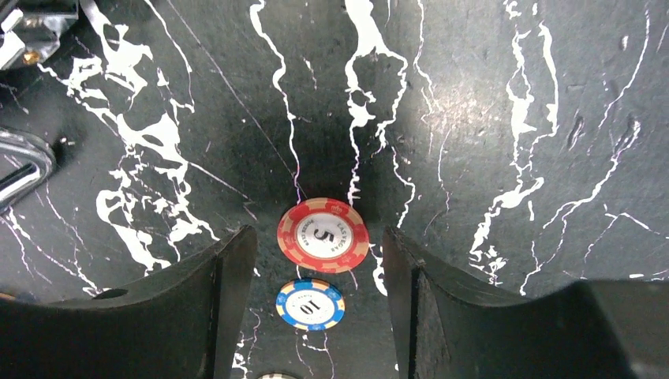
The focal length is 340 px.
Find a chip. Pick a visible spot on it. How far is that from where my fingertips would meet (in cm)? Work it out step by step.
Where the fingertips would meet: pixel (316, 233), depth ≈ 14.9 cm
Chip: pixel (321, 232), depth ≈ 16.3 cm
Ahead = object depth - fingertip depth = 16.3 - 14.9 = 1.4 cm
Right of the fingertips ≈ 0.1 cm
Down from the fingertips ≈ 0.1 cm
Distance = sqrt(ahead^2 + right^2 + down^2) = sqrt(1.4^2 + 0.1^2 + 0.1^2) = 1.4 cm
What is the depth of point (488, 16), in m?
0.121
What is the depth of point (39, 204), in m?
0.175
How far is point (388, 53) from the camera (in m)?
0.130
